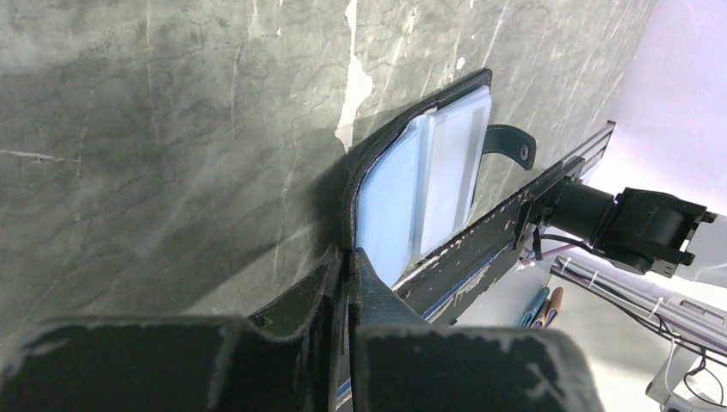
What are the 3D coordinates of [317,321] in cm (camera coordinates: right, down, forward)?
(-1.0, 2.4, 7.7)

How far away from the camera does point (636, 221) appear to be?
386 millimetres

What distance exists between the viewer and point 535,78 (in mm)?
291

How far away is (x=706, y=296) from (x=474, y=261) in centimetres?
61.8

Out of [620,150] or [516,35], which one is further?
[620,150]

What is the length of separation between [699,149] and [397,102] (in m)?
0.65

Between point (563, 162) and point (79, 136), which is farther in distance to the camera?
point (563, 162)

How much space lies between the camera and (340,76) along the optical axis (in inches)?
5.59

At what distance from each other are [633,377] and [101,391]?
43.30 inches

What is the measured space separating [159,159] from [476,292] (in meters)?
0.35

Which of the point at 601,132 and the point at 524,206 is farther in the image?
the point at 601,132

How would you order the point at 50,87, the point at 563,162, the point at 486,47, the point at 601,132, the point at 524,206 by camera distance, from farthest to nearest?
the point at 601,132
the point at 563,162
the point at 524,206
the point at 486,47
the point at 50,87

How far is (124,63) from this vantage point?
9.0cm

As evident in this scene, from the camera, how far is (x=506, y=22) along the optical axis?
0.724 ft

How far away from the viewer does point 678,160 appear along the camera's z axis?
600 millimetres

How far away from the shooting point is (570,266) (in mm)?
774

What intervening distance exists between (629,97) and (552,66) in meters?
0.43

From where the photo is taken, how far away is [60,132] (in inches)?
3.38

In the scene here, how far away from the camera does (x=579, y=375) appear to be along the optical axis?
31 mm

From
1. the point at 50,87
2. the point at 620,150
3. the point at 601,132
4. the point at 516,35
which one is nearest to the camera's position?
the point at 50,87

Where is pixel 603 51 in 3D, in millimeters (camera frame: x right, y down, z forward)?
(266, -172, 408)

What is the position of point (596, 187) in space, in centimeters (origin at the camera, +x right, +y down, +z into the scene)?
(44.4, -3.6, 70.1)

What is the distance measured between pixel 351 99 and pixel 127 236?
0.09 metres
